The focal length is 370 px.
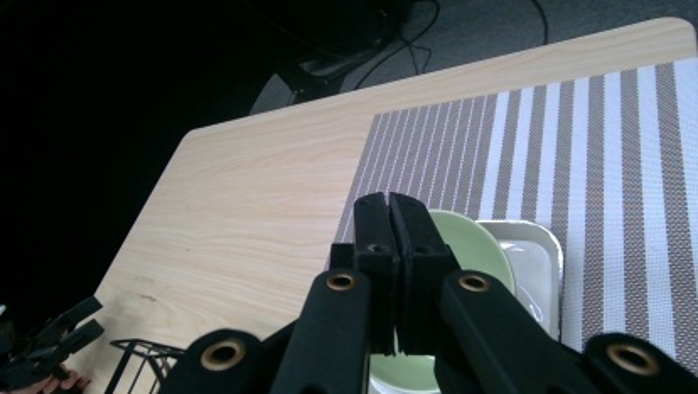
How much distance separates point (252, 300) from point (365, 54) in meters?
1.636

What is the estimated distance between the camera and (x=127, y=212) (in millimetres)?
1243

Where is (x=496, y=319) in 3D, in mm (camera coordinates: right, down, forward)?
(24, 20, 60)

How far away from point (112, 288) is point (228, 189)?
0.910 ft

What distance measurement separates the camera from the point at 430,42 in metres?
1.655

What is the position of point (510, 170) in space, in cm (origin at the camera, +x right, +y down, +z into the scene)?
(14.3, -2.3, 32.5)

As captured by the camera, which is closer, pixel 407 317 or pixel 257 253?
pixel 407 317

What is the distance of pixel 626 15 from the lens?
1190 millimetres

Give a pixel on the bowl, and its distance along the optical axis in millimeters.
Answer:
(469, 238), 256 millimeters

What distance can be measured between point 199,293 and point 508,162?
1.327 ft

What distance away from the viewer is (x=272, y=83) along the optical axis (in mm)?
1841

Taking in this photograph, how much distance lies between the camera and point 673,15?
1.102m

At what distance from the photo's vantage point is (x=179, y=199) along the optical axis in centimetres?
64.2

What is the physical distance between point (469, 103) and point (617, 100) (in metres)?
0.130

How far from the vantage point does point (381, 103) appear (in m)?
0.470

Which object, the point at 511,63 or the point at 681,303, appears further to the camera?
the point at 511,63

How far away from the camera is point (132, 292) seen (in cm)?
57.6

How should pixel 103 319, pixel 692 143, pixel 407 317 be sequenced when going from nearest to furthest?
pixel 407 317 → pixel 692 143 → pixel 103 319
